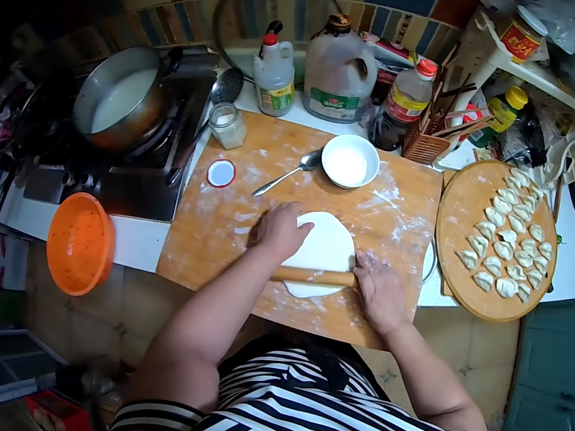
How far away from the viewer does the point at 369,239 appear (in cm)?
55.4

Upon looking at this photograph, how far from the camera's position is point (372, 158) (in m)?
0.549

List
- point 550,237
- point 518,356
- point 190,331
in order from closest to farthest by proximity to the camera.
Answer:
1. point 190,331
2. point 550,237
3. point 518,356

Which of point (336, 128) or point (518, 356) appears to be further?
point (518, 356)

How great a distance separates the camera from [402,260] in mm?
541

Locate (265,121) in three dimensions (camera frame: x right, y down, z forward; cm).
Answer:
(-5.6, -22.4, 63.4)

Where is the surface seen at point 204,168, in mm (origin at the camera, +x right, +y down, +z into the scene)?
(-192, -106, 605)

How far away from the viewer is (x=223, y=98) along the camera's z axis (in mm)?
667

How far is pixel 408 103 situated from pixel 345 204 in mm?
247

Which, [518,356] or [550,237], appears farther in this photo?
[518,356]

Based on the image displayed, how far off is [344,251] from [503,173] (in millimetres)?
485

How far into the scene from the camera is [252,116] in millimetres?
638

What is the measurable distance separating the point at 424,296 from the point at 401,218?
0.182m

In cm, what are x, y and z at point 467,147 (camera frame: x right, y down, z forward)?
(47.5, -18.8, 60.8)

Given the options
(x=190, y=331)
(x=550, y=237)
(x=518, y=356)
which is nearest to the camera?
(x=190, y=331)

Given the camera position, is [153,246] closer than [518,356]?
Yes

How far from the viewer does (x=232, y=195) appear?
591mm

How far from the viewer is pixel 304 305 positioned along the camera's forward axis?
1.728 feet

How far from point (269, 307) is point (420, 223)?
1.206ft

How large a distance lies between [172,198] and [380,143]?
0.493 meters

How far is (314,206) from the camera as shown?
58.0cm

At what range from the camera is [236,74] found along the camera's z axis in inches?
25.05

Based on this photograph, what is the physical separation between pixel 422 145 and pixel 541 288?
0.504 meters
